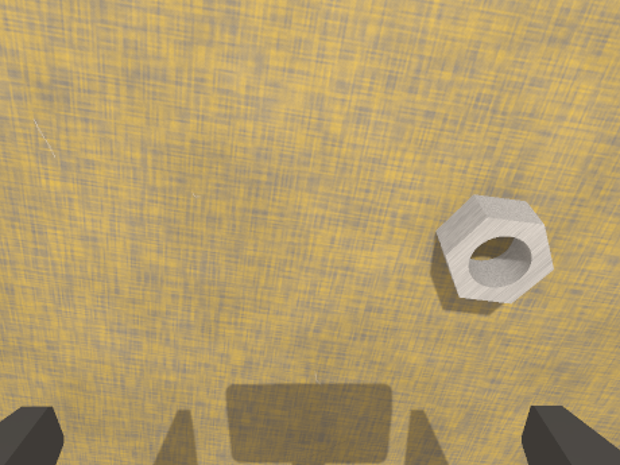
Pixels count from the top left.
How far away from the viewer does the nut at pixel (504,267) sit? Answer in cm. Approximately 18.2 cm
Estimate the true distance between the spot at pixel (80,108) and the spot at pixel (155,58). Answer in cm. Approximately 3.1 cm
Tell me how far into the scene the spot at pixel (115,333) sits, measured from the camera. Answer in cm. Approximately 21.2 cm
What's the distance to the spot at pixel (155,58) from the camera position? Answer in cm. Approximately 15.5 cm
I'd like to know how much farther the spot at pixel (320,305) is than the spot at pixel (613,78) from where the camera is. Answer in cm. Approximately 4.6 cm
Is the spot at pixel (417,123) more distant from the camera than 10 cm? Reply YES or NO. YES
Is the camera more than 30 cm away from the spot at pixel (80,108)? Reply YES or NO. NO
